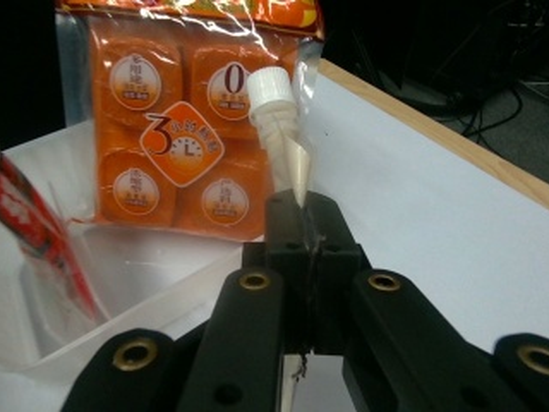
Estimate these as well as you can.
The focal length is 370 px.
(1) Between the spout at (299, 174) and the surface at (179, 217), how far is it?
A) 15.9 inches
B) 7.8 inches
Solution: B
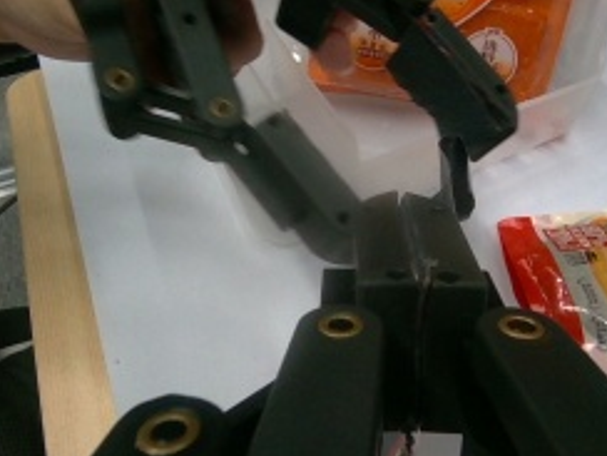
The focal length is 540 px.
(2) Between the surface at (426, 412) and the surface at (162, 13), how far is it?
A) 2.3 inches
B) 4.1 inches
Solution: B
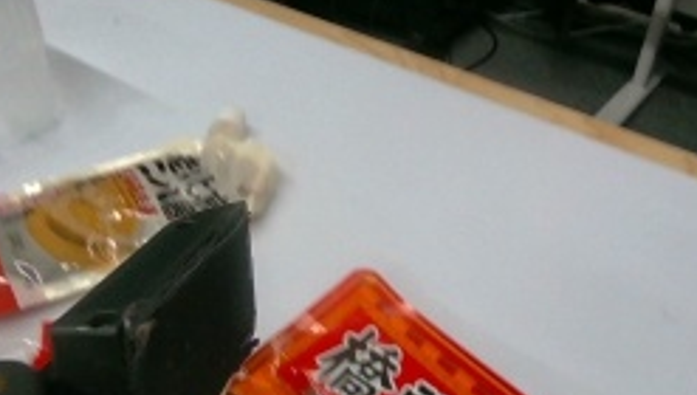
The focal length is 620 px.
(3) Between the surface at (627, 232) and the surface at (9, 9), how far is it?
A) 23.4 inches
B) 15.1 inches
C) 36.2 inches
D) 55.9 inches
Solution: B
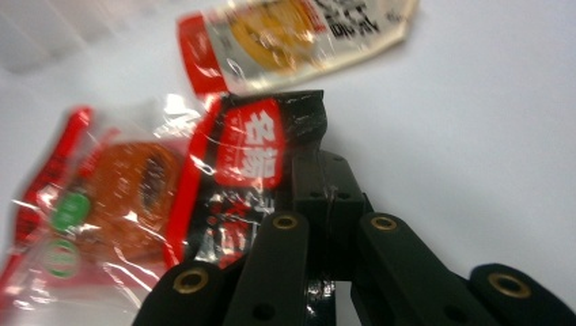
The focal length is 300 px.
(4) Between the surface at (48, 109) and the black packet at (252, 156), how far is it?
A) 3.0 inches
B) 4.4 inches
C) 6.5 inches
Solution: C
